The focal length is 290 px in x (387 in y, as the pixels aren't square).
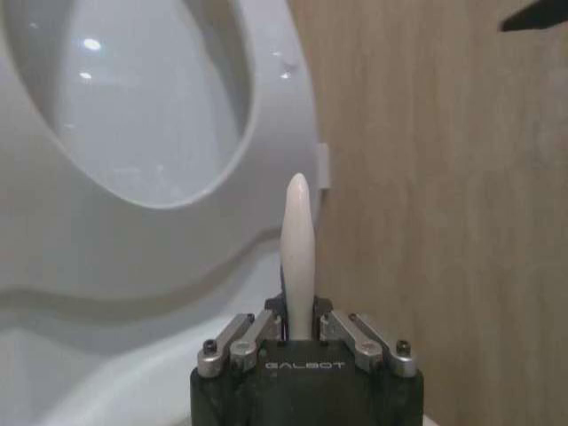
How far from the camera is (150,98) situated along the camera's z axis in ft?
1.087

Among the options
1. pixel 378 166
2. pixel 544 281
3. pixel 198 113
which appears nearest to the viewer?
pixel 198 113

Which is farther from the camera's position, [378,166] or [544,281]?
[378,166]

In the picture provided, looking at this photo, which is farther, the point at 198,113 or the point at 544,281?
the point at 544,281

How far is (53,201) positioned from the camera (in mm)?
212

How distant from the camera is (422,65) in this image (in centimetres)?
55.1

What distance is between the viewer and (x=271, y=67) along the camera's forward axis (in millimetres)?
327

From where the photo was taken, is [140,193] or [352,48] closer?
[140,193]

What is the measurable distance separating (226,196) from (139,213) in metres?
0.082

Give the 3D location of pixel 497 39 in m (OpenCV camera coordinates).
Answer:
(0.341, -0.213, 0.457)

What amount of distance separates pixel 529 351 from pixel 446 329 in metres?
0.122

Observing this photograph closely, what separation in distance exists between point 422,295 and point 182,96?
0.512 m

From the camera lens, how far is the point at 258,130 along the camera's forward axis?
0.311 m

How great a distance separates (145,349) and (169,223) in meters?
0.107

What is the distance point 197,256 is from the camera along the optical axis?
299 mm

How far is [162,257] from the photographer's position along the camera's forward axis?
276 millimetres

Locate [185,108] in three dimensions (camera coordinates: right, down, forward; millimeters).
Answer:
(-122, -99, 353)

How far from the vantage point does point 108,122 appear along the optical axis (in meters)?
0.302

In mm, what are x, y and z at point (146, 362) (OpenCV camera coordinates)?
(-140, 111, 290)

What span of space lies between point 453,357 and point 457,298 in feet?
0.277

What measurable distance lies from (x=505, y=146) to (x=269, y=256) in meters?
0.402

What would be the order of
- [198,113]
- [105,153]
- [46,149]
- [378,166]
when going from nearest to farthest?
[46,149], [105,153], [198,113], [378,166]

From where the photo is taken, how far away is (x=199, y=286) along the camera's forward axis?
320 millimetres
